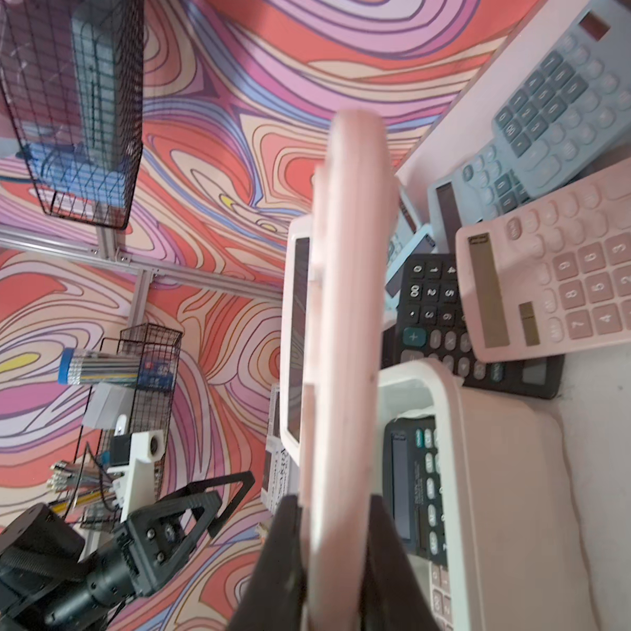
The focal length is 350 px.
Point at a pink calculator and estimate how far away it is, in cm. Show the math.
Position in the image: (579, 272)
Endpoints: (550, 193), (597, 346)
Size in the image = √((597 - 550)² + (346 - 193)²) = 160 px
Real size ≈ 11.9 cm
Distance from the camera = focal length · real size / size in the image = 350 · 11.9 / 160 = 26.0 cm
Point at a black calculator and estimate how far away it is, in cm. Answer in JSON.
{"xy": [431, 332], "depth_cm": 34.8}
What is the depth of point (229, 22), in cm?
43.4
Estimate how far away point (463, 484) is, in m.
0.195
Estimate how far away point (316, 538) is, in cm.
6.4
